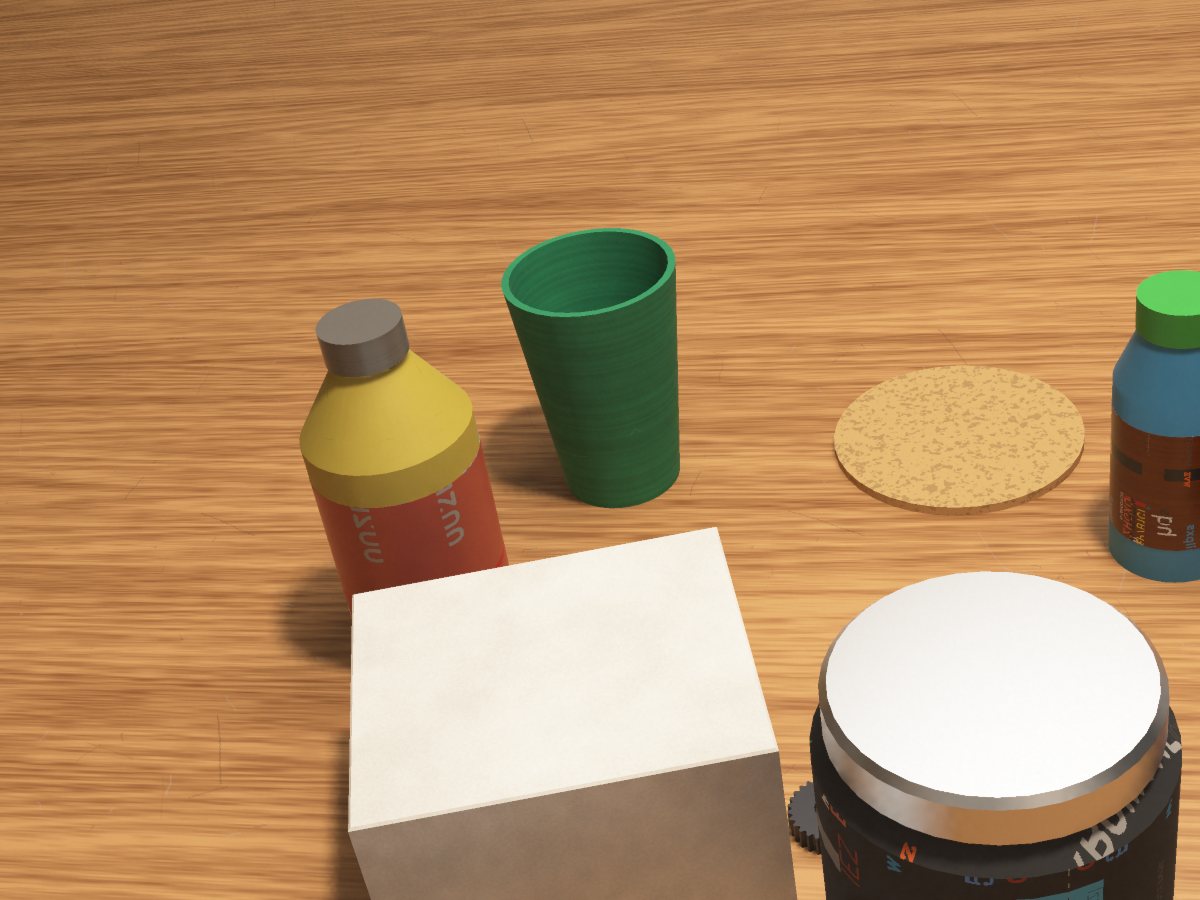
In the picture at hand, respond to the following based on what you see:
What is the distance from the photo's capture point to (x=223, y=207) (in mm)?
1012

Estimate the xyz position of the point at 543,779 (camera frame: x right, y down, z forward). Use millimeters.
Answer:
(-16, 94, 491)

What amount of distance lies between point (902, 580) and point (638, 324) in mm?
140

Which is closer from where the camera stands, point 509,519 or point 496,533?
point 496,533

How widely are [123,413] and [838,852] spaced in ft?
1.725

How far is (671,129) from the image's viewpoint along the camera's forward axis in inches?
39.65

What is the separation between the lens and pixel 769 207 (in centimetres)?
90.9

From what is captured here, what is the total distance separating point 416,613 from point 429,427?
68mm

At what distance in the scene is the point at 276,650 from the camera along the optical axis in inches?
26.36

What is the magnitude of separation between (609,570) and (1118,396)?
0.625ft

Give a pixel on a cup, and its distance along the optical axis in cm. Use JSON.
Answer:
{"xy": [603, 358], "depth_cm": 66.0}

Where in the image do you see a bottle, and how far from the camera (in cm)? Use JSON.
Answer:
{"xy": [395, 459], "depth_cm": 58.5}

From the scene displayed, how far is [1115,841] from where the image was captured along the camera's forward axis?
38.0 cm

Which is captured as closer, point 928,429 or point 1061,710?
point 1061,710

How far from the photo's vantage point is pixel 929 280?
2.703 ft

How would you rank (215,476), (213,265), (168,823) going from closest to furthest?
(168,823), (215,476), (213,265)

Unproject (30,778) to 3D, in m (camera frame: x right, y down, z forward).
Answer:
(-0.209, 0.121, 0.630)

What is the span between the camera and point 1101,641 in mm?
406

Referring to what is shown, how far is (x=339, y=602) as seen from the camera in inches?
27.10
